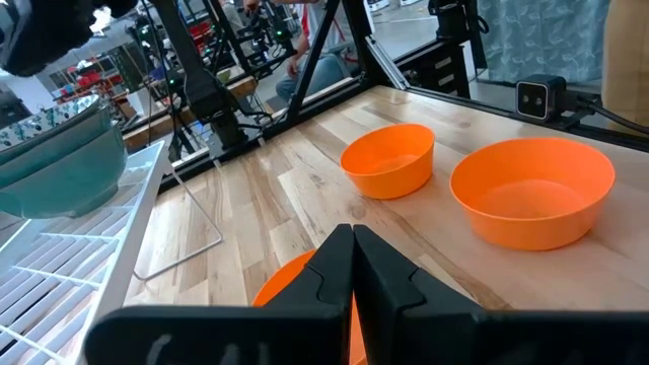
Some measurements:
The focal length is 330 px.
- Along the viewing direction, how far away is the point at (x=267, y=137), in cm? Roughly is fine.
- 75 cm
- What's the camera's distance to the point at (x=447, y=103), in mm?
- 564 mm
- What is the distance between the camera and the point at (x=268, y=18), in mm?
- 2049 mm
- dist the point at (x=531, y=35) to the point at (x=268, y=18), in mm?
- 1648 mm
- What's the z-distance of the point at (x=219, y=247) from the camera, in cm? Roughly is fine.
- 45 cm
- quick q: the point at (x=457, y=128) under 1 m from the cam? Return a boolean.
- true
